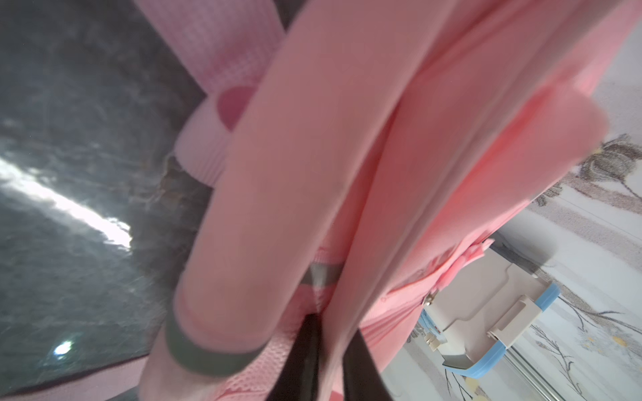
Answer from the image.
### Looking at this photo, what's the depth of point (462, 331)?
0.437 meters.

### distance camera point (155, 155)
0.066 meters.

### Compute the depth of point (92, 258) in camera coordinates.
0.077 meters.

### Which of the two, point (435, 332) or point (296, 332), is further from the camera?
Point (435, 332).

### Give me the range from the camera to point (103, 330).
0.099 meters.

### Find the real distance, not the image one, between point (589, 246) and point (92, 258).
0.649 meters.

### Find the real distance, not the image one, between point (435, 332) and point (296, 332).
0.537 meters.

